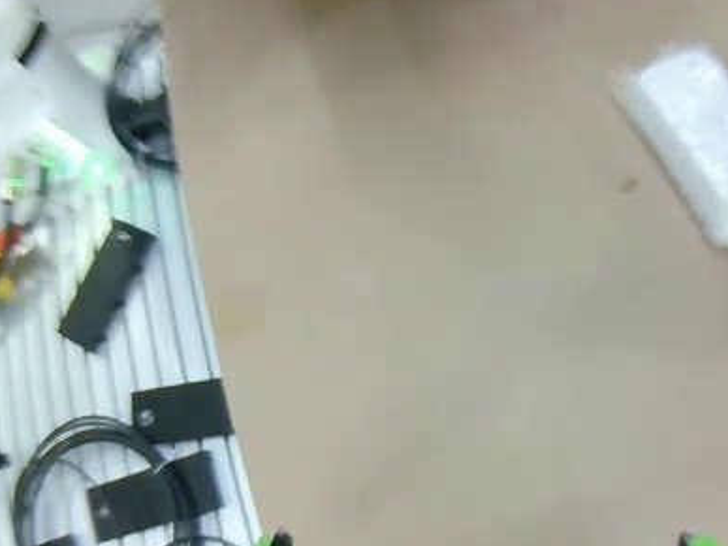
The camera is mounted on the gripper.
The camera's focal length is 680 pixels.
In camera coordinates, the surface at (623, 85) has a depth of 515 mm.
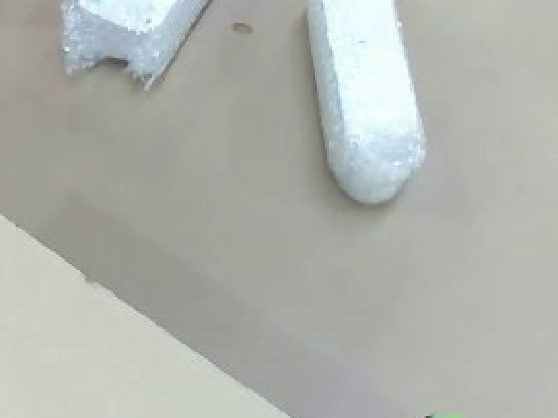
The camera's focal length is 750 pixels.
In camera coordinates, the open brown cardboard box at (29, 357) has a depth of 369 mm.
